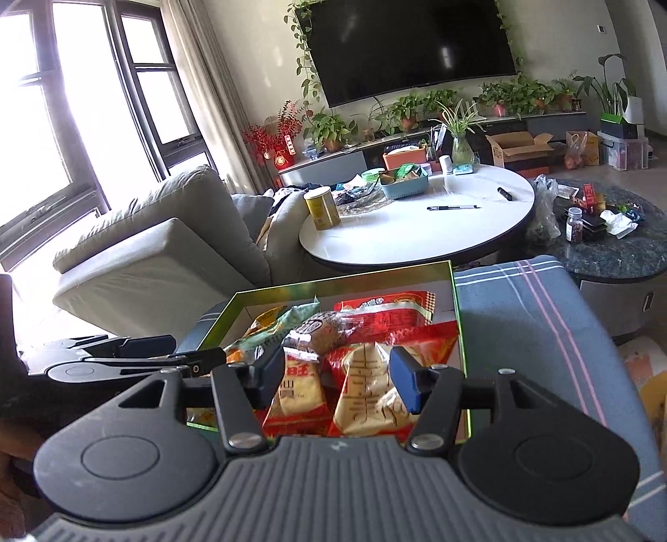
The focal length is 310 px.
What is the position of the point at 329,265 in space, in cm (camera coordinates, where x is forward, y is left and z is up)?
(79.3, 2.1, 3.0)

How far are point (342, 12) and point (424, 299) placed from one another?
2.468 meters

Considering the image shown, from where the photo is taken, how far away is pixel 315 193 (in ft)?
3.020

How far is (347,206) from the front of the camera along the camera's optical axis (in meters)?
1.015

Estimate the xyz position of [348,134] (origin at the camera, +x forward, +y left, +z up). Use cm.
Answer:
(221.0, -8.3, 110.3)

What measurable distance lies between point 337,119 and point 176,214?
1.907 meters

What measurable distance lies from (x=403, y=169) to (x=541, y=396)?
109.9 cm

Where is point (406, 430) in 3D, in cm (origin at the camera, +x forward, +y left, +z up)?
(18.7, -4.6, -10.3)

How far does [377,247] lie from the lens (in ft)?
2.458

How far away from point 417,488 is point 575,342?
0.965 ft

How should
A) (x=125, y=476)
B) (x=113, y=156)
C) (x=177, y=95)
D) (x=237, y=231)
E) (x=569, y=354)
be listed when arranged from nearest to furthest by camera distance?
(x=125, y=476), (x=569, y=354), (x=237, y=231), (x=113, y=156), (x=177, y=95)

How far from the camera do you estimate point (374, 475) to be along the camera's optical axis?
47 millimetres

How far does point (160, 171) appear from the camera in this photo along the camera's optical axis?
162.8 cm

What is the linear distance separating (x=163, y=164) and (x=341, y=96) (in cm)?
141.8

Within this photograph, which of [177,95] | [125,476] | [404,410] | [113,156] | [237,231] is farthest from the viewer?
[177,95]

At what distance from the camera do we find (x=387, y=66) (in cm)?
195.3

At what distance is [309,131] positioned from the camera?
2.228 meters

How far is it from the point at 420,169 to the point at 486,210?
0.366 metres

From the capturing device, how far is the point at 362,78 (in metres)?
2.027

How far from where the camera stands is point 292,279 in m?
0.869

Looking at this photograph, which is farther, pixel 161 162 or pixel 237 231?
pixel 161 162

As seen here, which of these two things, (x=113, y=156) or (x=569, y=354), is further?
(x=113, y=156)

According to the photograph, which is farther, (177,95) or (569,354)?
(177,95)
